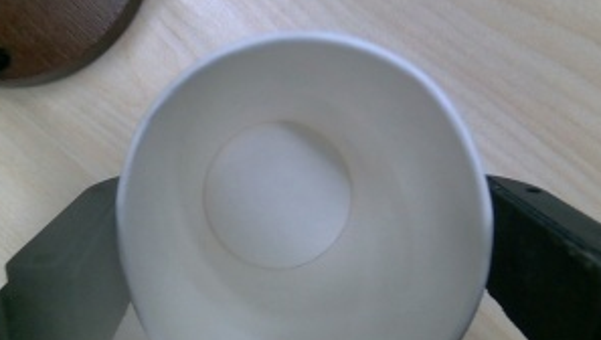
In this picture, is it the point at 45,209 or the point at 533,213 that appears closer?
the point at 533,213

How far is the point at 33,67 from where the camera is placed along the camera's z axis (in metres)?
0.15

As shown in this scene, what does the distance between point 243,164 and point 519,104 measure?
0.340ft

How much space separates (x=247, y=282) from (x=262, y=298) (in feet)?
0.04

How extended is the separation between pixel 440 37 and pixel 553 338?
11.8 centimetres

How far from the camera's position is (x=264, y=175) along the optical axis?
15.0 cm

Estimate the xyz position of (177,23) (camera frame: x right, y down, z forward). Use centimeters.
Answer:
(-4.6, -5.5, 16.0)

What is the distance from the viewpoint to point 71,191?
6.25 inches

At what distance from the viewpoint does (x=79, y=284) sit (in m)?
0.07

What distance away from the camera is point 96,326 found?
0.07 metres

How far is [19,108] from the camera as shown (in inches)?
6.19

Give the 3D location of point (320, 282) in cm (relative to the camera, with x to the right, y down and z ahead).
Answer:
(0.6, 3.2, 12.7)

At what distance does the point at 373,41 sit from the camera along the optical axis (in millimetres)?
165

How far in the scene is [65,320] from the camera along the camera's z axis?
6.3 centimetres

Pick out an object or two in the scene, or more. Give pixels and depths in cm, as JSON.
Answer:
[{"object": "paper cup", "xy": [300, 223], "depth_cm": 15.3}, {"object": "pale wood-grain counter", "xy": [571, 41], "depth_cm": 16.8}]

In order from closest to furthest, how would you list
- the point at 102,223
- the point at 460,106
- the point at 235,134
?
the point at 102,223, the point at 235,134, the point at 460,106

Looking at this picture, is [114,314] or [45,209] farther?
[45,209]

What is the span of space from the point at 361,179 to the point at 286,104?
35 millimetres
